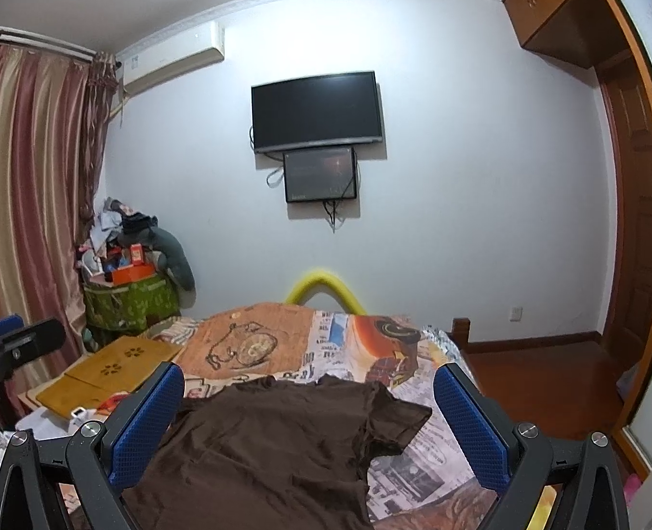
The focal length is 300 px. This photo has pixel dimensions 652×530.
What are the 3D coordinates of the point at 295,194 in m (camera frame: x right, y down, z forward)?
(-0.165, -0.385, 1.582)

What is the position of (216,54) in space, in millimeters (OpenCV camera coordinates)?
(-678, -1387, 1480)

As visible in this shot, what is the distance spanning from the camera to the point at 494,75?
134.3 cm

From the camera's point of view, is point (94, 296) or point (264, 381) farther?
point (94, 296)

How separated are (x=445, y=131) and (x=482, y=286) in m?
0.923

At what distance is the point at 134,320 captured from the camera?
144.5 centimetres

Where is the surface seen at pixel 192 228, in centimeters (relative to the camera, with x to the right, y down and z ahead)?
(-86.5, -24.9, 178.1)

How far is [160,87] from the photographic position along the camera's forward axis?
5.346ft

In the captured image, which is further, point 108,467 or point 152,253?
point 152,253

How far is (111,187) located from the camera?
1818 mm

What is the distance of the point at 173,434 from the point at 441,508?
41.7 cm

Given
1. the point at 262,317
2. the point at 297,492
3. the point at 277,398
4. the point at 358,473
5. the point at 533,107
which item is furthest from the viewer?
the point at 533,107

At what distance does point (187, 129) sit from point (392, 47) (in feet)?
4.582

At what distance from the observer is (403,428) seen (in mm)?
389

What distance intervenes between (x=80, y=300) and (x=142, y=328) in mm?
583

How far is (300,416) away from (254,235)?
55.97 inches

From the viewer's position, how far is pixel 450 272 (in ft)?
5.324

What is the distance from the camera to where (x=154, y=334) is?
3.549ft

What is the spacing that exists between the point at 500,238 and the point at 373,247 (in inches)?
30.78

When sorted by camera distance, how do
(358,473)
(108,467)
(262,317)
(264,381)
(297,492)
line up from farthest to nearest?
(262,317) > (264,381) > (358,473) > (297,492) > (108,467)

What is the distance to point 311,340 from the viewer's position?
842 mm

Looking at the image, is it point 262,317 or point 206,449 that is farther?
point 262,317

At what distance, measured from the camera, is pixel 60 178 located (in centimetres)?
135.9
